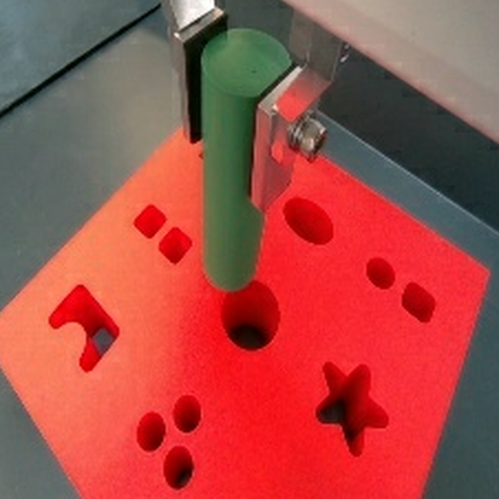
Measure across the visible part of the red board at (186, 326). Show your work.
Actual span ≈ 26.7 cm
Edges: (15, 298), (457, 372)
Span in the image = √((457 − 15)² + (372 − 298)²) = 448 px
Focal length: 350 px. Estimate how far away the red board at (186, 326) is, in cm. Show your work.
Distance from the camera = focal length × actual span / span in the image = 350 × 26.7 / 448 = 20.9 cm
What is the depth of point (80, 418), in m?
0.184
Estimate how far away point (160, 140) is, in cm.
35.5
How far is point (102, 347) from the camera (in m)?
0.250
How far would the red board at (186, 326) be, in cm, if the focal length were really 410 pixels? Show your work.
Distance from the camera = focal length × actual span / span in the image = 410 × 26.7 / 448 = 24.4 cm
